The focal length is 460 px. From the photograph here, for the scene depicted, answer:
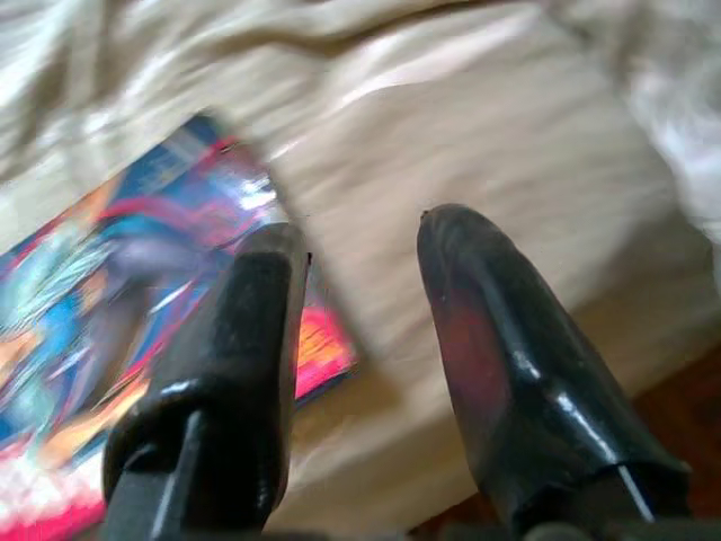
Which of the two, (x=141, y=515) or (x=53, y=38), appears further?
(x=53, y=38)

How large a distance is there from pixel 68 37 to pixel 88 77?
0.03 m

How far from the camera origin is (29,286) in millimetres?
221

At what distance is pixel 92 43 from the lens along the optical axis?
263mm

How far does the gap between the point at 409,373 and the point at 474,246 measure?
0.12 meters

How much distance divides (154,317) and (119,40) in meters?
0.17

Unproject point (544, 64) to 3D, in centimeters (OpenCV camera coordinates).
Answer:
(7.9, -8.5, 18.7)

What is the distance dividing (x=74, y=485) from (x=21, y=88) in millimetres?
223

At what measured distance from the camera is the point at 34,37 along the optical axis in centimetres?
26.8

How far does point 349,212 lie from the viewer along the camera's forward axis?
19.7cm

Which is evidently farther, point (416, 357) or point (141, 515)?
point (416, 357)

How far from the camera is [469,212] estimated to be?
88 mm

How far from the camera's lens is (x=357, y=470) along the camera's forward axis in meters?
0.19

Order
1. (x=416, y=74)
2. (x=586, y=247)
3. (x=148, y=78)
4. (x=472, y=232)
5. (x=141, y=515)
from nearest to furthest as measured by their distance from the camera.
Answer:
(x=141, y=515) < (x=472, y=232) < (x=586, y=247) < (x=416, y=74) < (x=148, y=78)

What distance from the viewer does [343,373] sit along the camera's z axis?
0.19m

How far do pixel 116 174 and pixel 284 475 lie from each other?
21.3 cm

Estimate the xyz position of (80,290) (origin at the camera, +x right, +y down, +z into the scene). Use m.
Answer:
(-0.132, 0.012, 0.214)

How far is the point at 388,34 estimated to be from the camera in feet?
0.71

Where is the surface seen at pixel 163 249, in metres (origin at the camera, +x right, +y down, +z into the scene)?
(-0.090, -0.008, 0.209)

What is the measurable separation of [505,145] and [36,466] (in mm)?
243

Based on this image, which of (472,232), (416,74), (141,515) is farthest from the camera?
(416,74)

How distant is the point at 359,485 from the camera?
19.0cm

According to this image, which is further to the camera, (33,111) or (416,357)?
(33,111)
